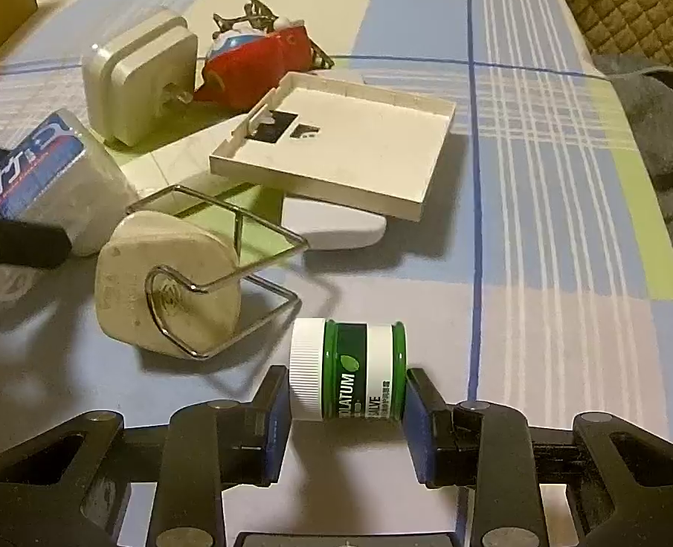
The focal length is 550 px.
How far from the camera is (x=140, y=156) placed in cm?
25.6

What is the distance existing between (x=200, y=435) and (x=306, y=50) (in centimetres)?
26.3

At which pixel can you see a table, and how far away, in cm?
[526,179], 25.1 cm

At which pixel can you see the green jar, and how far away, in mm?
(348, 366), 139 mm

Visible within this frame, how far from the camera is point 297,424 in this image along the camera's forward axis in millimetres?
181

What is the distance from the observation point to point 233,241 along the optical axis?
9.31 inches

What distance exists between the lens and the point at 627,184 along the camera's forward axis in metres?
0.24

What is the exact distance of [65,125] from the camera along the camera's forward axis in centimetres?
21.5

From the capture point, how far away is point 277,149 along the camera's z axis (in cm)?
23.7

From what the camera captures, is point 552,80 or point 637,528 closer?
point 637,528

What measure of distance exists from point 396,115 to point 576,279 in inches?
4.61

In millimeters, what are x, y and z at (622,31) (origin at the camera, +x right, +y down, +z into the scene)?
(379, -318, 617)

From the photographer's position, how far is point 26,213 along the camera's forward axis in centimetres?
19.8

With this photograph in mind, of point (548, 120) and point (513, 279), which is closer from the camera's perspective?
point (513, 279)

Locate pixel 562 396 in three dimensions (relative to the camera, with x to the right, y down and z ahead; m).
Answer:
(0.078, 0.043, 0.179)

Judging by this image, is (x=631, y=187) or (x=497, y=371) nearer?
(x=497, y=371)

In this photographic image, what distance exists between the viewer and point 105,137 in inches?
11.15

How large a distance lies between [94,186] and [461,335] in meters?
0.16
